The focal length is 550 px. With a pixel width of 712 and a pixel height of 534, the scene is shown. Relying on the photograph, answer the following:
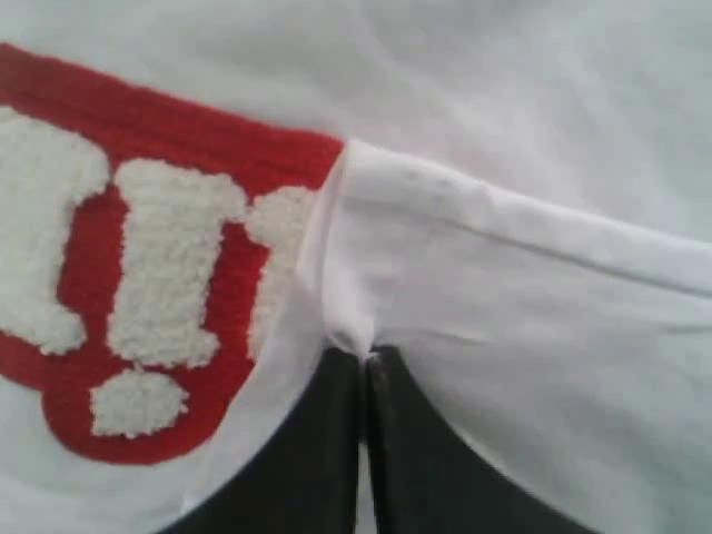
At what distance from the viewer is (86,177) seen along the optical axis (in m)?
0.11

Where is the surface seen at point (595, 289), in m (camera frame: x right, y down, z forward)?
(0.049, 0.010, 0.112)

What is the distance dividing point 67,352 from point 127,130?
49mm

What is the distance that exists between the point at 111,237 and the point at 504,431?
0.09 meters

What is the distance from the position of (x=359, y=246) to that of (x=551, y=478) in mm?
66

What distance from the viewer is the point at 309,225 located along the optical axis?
112 mm

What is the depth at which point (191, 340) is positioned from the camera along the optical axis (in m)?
0.12

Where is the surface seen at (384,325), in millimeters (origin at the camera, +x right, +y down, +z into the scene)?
(6, 17, 115)

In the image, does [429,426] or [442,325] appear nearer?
[429,426]

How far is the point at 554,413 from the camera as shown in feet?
0.39

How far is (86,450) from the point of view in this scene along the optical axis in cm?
12.7

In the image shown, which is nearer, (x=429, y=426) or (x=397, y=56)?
(x=429, y=426)

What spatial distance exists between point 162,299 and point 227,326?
0.047 feet

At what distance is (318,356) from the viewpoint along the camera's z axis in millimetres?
116

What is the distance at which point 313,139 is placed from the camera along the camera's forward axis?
109 millimetres

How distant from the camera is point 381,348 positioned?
11.3 cm

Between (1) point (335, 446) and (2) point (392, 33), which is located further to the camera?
(2) point (392, 33)

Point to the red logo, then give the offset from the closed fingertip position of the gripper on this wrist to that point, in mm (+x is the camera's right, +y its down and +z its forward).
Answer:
(168, 279), offset (-40, -24, -7)
